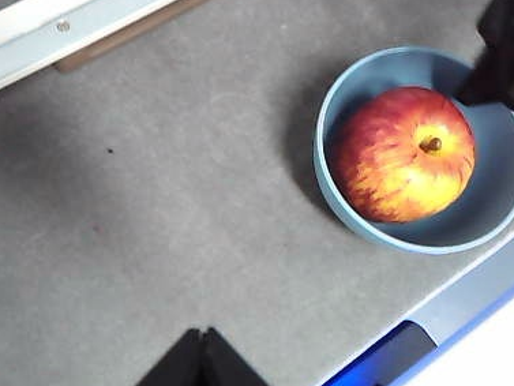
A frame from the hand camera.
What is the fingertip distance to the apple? 236 mm away.
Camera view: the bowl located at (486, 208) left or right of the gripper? Easy: right.
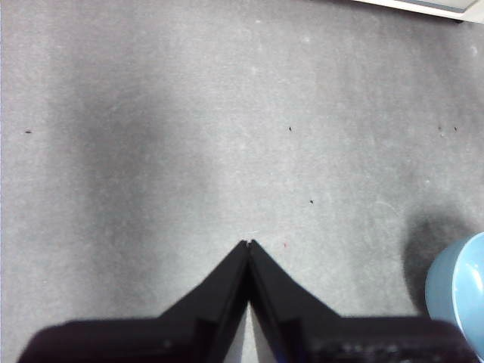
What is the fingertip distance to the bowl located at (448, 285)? 231 mm away.
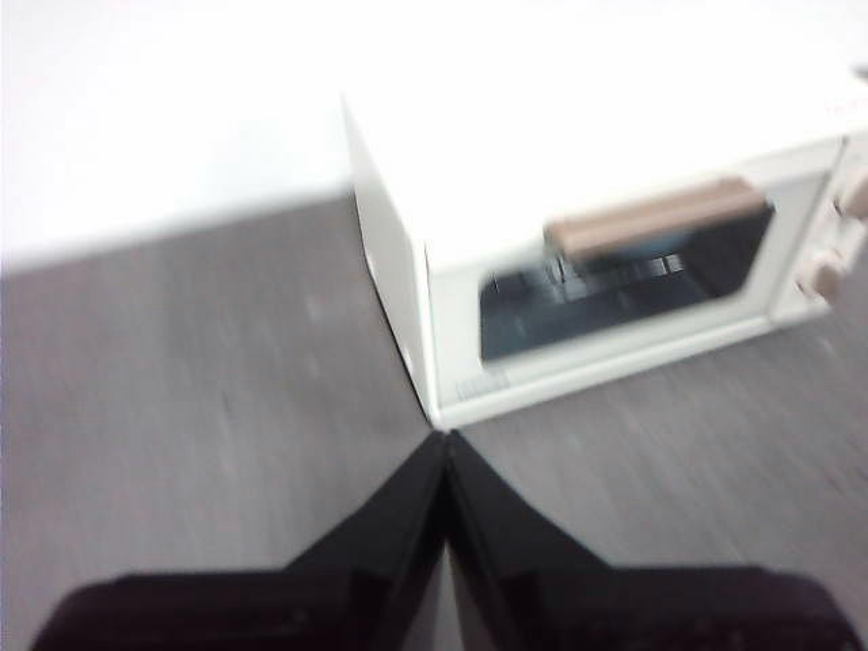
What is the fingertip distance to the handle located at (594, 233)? 257 mm away.
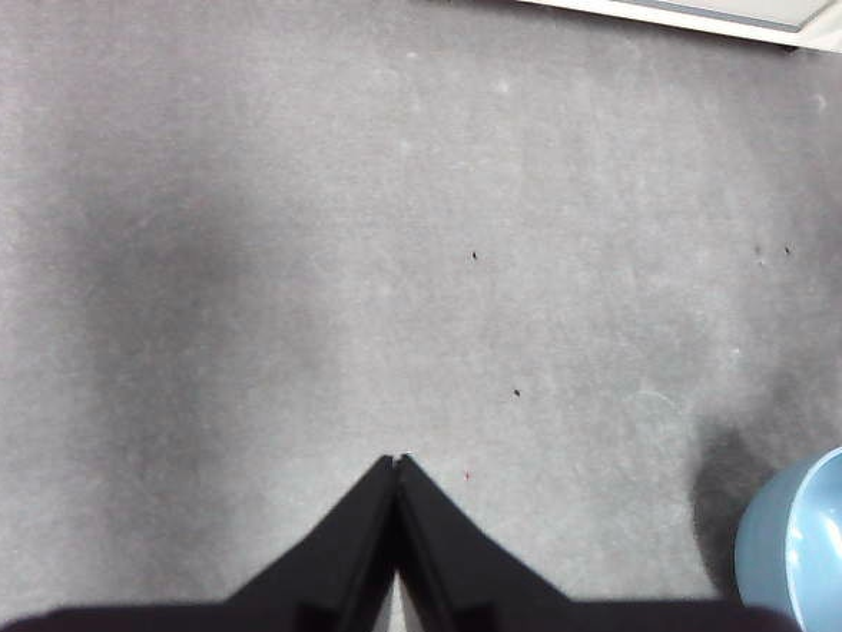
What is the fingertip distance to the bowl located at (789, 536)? 231 mm away.
